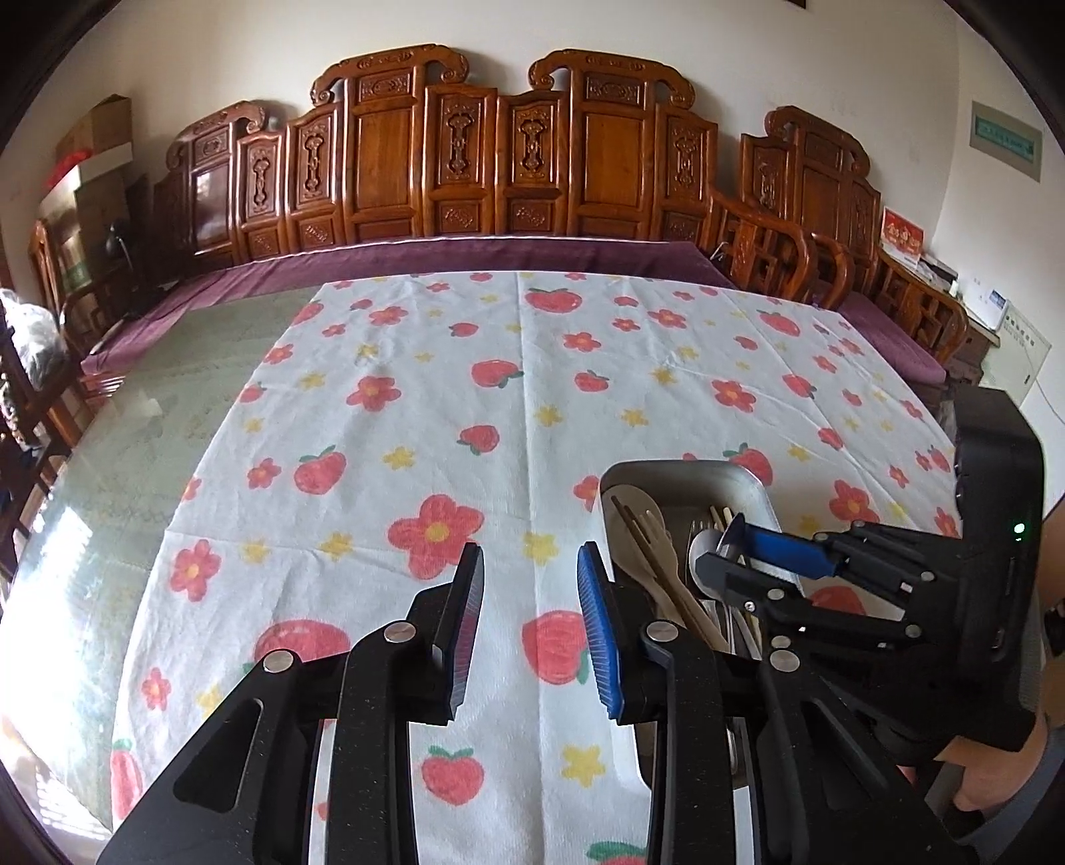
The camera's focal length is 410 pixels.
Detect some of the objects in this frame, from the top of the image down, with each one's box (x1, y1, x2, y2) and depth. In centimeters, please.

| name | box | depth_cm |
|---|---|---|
| carved wooden sofa | [150, 45, 818, 301] | 93.4 |
| wooden armchair | [699, 190, 816, 303] | 82.6 |
| purple seat cushion | [81, 237, 732, 375] | 100.5 |
| strawberry print tablecloth | [112, 271, 957, 865] | 36.0 |
| metal tray | [600, 460, 801, 588] | 28.7 |
| wooden spoon | [601, 484, 684, 627] | 25.3 |
| wooden chopsticks | [612, 496, 730, 653] | 22.2 |

